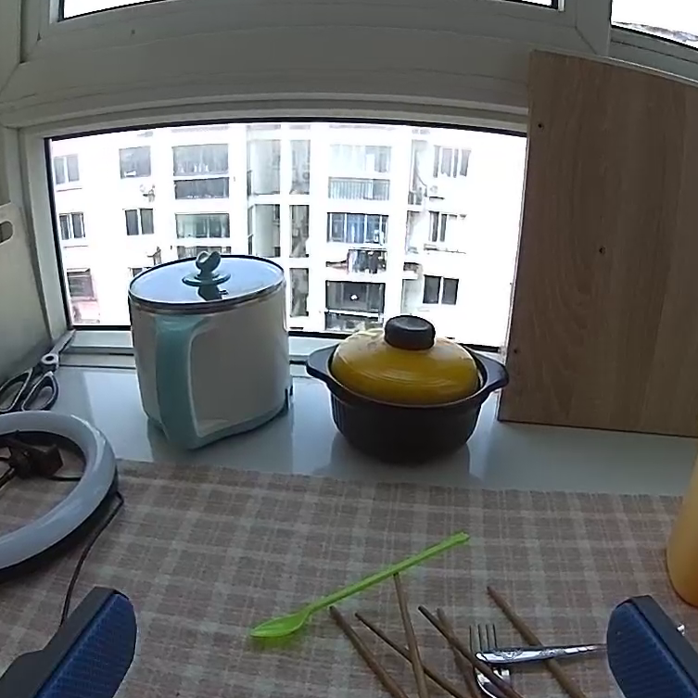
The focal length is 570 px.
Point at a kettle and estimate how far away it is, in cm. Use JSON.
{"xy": [211, 348], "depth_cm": 50.8}
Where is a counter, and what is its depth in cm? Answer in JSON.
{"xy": [568, 457], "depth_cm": 58.1}
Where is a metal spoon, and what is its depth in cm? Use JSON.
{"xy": [540, 653], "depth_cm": 36.2}
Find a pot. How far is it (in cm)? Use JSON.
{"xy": [408, 401], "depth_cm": 51.7}
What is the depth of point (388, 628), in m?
0.389
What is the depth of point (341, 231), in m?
0.673
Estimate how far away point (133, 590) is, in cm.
40.0
